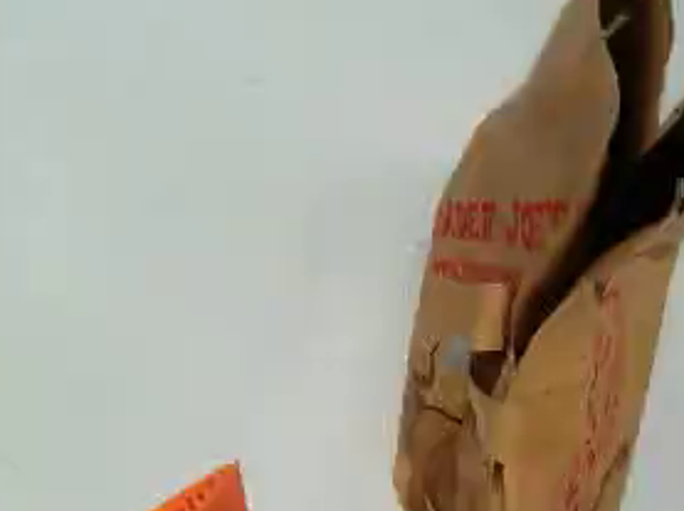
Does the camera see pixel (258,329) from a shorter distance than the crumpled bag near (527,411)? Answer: No
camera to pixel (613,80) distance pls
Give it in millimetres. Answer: 152 mm
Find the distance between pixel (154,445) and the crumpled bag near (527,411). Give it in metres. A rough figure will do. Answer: 0.47 m
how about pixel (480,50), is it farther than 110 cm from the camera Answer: No
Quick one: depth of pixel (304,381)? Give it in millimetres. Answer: 533 mm
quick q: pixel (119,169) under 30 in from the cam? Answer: Yes
